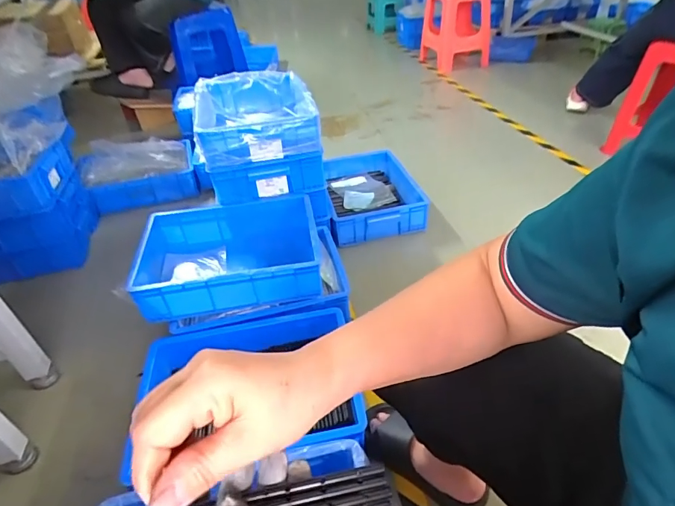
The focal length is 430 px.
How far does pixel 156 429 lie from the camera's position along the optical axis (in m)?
0.234

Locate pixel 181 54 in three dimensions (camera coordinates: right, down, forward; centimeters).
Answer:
(-89.6, -115.5, 259.4)

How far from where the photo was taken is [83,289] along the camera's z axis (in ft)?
4.895

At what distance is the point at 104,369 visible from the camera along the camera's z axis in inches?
45.16

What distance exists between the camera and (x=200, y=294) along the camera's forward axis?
0.962 meters

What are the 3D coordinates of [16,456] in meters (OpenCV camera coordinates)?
(-0.575, 0.368, 0.834)

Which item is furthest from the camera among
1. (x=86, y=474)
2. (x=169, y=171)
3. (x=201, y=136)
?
(x=169, y=171)

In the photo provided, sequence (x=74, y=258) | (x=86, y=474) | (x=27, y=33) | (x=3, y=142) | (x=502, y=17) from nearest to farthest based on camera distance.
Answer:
(x=86, y=474), (x=3, y=142), (x=74, y=258), (x=27, y=33), (x=502, y=17)

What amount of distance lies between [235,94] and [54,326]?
90.4cm

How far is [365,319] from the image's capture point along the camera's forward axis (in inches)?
13.26

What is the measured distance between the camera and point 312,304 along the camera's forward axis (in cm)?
100.0

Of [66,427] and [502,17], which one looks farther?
[502,17]

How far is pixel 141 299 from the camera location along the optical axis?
3.146ft

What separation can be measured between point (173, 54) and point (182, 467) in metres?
2.756

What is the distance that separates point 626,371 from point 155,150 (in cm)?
185.4

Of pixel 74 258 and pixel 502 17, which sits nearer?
pixel 74 258

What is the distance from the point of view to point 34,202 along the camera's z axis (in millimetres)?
1309

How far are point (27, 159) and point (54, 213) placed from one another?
166 mm

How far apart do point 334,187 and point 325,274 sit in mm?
550

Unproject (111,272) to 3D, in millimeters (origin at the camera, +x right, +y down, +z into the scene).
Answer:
(-767, 65, 1555)

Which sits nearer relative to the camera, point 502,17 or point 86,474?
point 86,474

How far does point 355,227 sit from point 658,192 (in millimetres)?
1087

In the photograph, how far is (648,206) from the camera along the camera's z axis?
0.703ft
